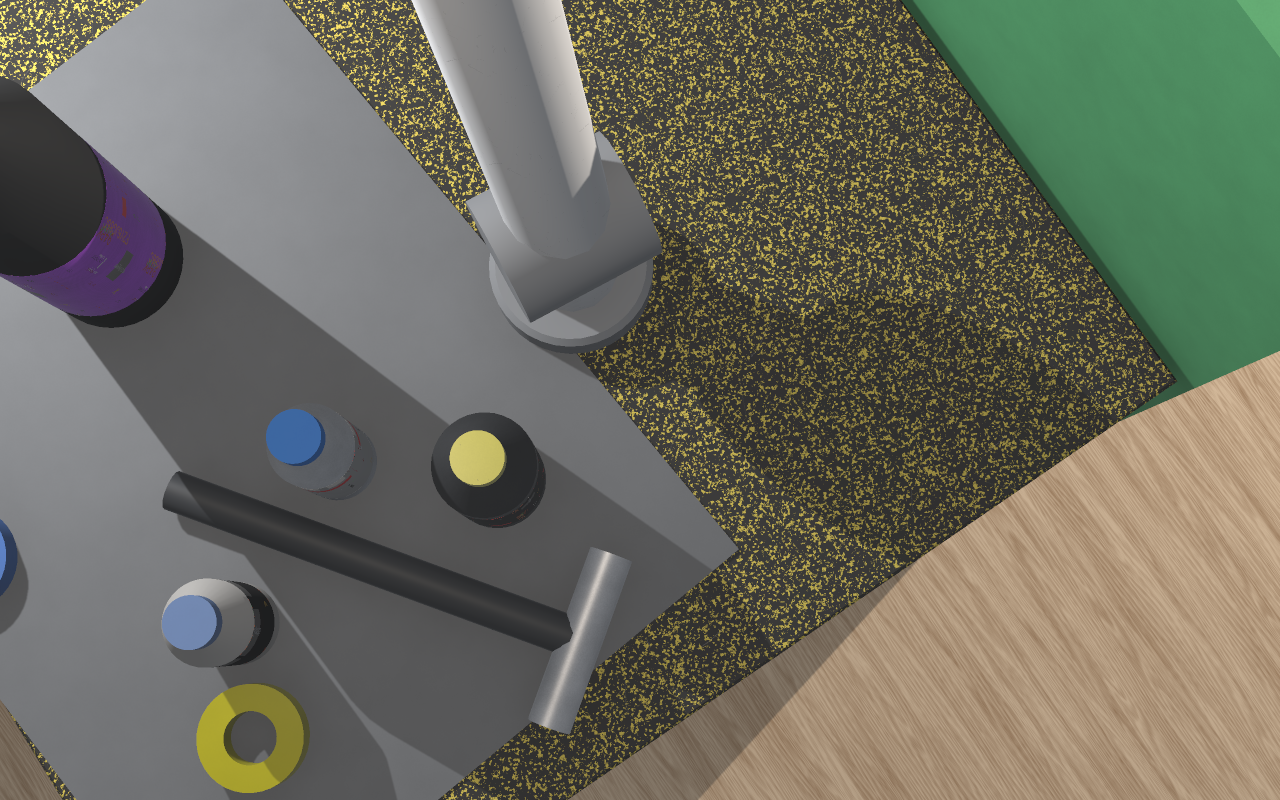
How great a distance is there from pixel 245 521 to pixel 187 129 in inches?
10.20

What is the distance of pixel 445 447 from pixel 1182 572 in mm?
1013

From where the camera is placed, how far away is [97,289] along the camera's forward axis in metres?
0.970

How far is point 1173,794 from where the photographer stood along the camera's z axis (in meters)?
1.673

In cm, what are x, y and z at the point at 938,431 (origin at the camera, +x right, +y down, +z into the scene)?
(18.7, 2.0, 105.5)

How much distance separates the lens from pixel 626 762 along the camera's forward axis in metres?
1.677

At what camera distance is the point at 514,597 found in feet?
3.344

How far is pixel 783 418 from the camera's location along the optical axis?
3.464 ft

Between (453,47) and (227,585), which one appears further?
(227,585)

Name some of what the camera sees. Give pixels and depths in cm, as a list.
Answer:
- bottle [488, 470]: 91.6 cm

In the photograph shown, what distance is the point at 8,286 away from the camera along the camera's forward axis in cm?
106.6

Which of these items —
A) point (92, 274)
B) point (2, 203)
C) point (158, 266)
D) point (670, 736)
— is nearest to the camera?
point (2, 203)

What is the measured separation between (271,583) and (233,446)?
89mm

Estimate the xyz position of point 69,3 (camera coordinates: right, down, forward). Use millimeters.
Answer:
(-370, -257, 1093)

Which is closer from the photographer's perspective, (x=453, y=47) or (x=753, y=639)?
(x=453, y=47)

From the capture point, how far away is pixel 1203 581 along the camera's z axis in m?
1.701

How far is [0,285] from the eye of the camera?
3.496 ft

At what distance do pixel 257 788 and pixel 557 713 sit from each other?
0.605 feet
